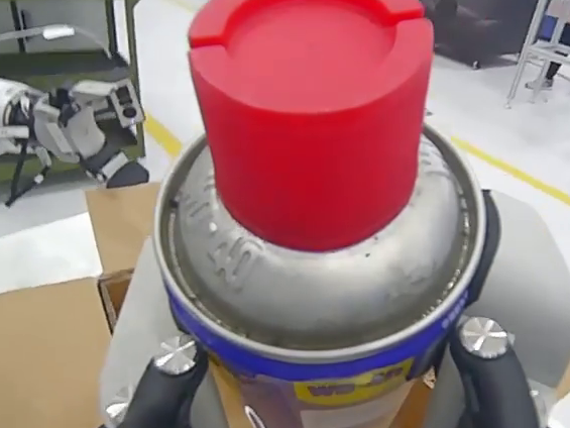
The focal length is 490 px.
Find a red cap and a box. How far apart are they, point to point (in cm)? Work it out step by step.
Red cap: pixel (311, 63), depth ≈ 6.7 cm
Box: pixel (24, 354), depth ≈ 38.2 cm
Difference across the image ≈ 26.6 cm
Depth difference = 38.2 − 6.7 = 31.5 cm
Straight-line distance = √(difference across the image² + depth difference²) = √(26.6² + 31.5²) = 41.2 cm
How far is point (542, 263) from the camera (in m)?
0.098
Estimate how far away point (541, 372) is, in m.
0.092
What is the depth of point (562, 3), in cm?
322.5
